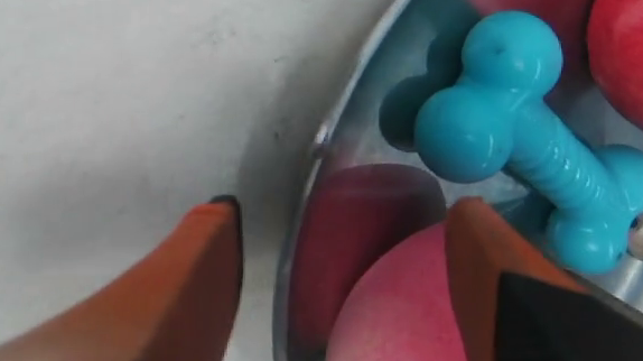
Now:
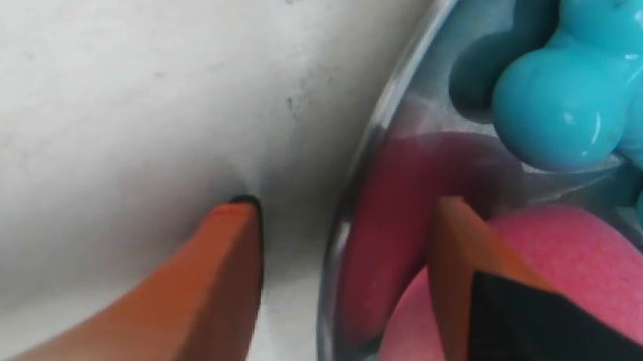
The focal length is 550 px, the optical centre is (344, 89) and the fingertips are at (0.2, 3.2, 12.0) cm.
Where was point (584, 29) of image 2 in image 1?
[477, 71]
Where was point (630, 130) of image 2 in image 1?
[519, 149]
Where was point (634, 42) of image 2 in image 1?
[514, 78]
